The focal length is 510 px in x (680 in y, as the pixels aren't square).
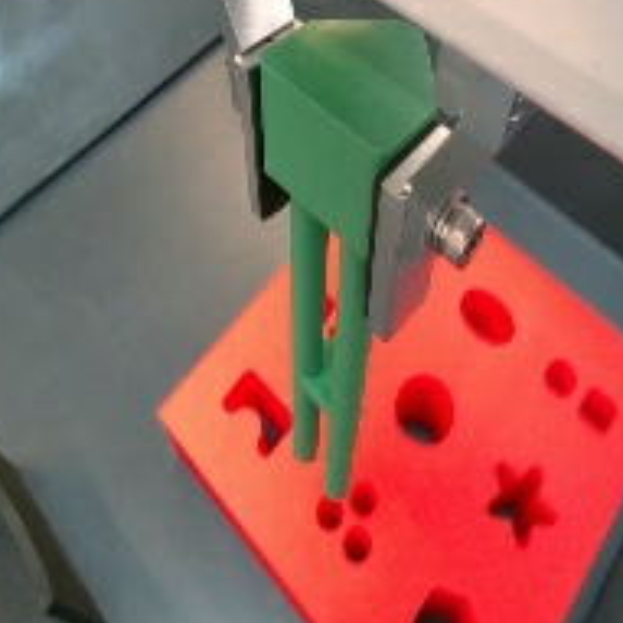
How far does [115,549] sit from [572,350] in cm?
31.2

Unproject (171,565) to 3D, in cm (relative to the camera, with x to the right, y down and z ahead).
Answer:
(-9.1, 12.4, 32.4)

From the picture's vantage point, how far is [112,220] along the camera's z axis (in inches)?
17.69

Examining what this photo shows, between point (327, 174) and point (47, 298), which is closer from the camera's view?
point (327, 174)

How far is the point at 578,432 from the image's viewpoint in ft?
0.98

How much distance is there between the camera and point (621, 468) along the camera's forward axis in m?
0.29

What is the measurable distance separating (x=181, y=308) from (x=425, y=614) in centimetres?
24.7

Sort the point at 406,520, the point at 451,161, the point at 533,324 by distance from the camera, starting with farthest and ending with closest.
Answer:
the point at 533,324
the point at 406,520
the point at 451,161

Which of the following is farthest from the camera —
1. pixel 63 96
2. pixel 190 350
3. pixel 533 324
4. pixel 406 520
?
pixel 63 96

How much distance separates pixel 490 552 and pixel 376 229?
205 mm

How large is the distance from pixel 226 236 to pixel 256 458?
7.11 inches

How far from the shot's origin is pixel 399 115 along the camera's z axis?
122 millimetres

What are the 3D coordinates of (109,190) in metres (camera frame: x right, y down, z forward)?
(-0.183, -0.082, 0.463)

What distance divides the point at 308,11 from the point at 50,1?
0.25m

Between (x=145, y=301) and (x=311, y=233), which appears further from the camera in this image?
(x=145, y=301)

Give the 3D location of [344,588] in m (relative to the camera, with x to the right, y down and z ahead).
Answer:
(0.018, 0.112, 0.267)

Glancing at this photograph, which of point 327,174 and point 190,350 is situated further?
point 190,350

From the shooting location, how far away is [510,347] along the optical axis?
32.4 centimetres

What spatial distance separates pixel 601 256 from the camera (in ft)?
1.35

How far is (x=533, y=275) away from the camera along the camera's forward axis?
13.62 inches

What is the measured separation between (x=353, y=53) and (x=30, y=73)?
0.43 meters

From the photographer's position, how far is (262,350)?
13.02 inches

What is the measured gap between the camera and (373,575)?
0.27 meters
